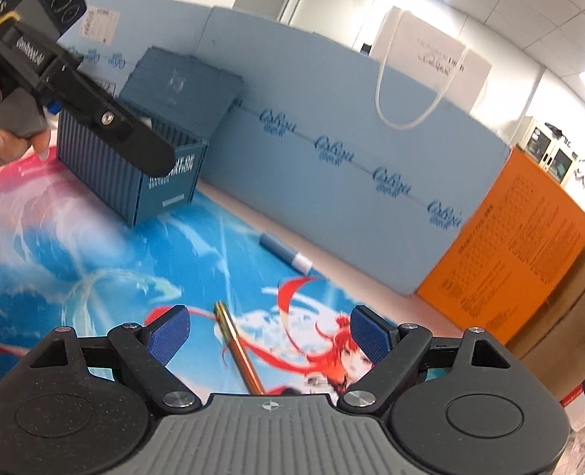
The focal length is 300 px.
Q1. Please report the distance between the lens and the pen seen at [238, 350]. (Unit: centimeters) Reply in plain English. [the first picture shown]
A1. That's 25.0 centimetres.

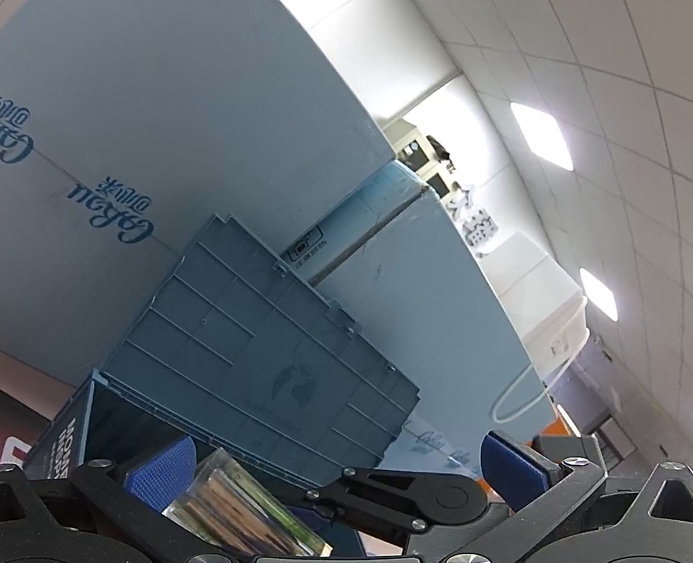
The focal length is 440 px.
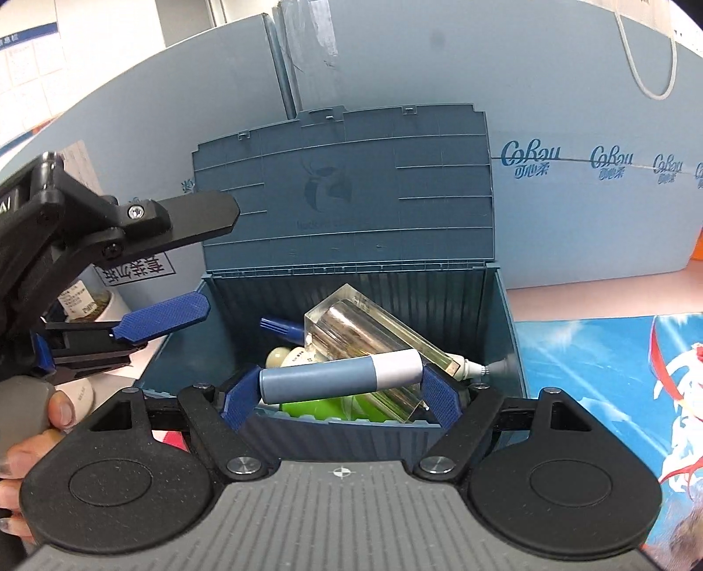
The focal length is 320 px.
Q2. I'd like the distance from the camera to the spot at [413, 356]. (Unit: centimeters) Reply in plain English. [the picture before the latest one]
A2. It's 34.0 centimetres away.

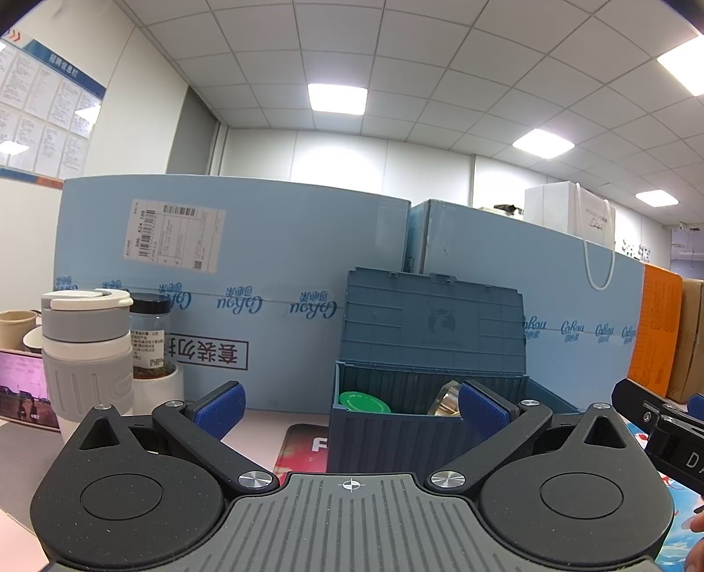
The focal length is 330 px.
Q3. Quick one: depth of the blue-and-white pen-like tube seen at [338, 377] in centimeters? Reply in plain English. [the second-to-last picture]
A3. 11.8 centimetres, roughly.

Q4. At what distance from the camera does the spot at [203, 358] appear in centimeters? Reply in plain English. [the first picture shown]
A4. Roughly 23.6 centimetres from the viewpoint.

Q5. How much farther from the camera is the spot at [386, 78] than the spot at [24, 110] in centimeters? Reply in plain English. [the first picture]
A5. About 21.6 centimetres further away.

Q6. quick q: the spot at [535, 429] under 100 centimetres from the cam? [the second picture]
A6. Yes

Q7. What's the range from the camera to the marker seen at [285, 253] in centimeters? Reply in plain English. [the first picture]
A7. Approximately 38.7 centimetres.

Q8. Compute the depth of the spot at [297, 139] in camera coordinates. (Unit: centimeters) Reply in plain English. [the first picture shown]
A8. Roughly 40.0 centimetres from the viewpoint.

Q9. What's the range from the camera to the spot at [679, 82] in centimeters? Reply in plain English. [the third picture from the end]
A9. Roughly 154.7 centimetres.

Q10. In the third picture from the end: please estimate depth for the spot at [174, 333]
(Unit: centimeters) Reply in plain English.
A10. Estimated at 20.1 centimetres.

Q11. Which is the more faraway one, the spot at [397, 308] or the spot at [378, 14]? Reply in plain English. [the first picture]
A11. The spot at [378, 14], I'd say.

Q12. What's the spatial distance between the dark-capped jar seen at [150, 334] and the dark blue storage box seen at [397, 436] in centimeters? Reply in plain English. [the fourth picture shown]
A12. 24.9 centimetres or so.

